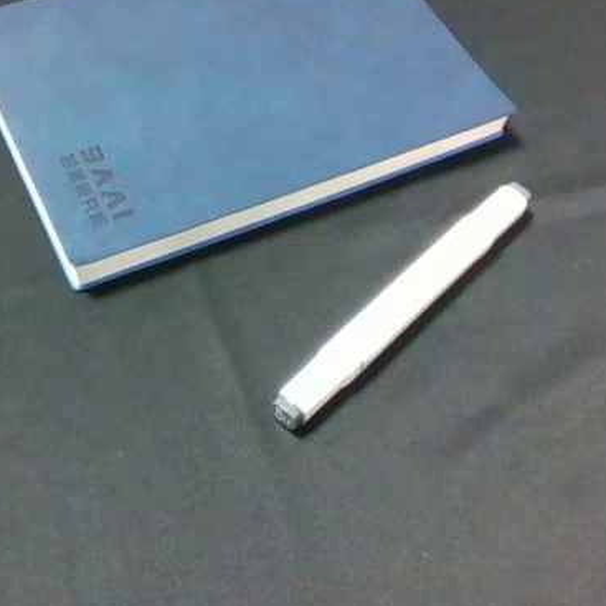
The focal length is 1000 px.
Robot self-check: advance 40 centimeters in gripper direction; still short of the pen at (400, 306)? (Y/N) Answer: N
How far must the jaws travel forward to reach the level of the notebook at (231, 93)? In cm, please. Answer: 33.2 centimeters
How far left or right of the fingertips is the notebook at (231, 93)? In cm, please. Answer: 1.7 centimeters right
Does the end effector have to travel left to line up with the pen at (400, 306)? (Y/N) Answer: N
